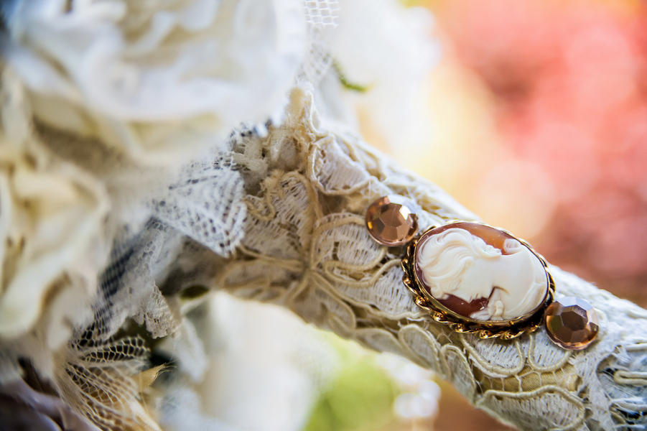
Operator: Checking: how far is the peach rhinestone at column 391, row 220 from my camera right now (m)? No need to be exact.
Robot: 0.09
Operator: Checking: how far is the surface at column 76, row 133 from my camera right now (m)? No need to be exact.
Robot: 0.07
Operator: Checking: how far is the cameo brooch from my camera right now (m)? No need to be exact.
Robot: 0.09
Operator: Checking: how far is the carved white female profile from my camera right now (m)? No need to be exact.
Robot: 0.09
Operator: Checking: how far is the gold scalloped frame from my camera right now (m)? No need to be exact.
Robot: 0.09
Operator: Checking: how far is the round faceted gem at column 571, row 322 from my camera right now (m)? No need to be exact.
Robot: 0.08
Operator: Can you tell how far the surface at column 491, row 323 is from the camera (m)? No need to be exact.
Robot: 0.09
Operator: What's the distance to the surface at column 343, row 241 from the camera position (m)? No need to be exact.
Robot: 0.10
